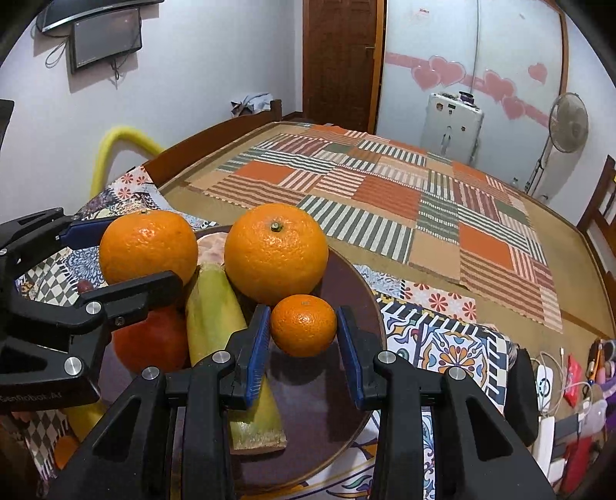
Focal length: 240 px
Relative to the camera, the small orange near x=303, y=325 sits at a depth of 11 centimeters.
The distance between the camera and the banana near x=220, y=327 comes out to 11 centimeters.
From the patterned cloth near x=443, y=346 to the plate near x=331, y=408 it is 10 centimeters.
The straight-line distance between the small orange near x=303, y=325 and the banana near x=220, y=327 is 4 centimeters.
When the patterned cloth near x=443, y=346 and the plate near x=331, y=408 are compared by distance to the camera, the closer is the plate.
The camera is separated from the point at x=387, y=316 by 16 centimeters.
